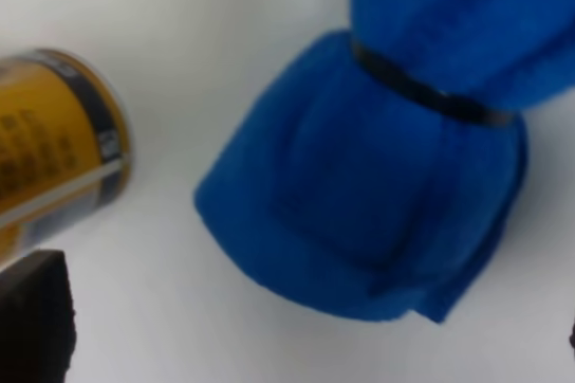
Distance from the fingertips to the blue fleece located at (360, 202): 36 millimetres.
